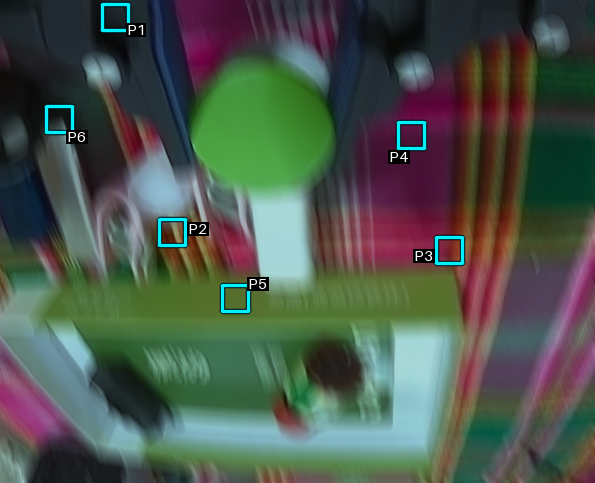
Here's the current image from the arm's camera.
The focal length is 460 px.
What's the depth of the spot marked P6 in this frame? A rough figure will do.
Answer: 16 cm
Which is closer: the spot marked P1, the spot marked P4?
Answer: the spot marked P1
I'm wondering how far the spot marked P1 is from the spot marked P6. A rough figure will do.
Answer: 11 cm
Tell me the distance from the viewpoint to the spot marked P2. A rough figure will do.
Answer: 20 cm
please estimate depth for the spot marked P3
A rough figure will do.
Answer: 19 cm
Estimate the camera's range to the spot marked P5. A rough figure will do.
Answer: 20 cm
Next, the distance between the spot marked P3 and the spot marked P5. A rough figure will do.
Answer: 9 cm
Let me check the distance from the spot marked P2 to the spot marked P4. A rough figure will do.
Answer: 11 cm
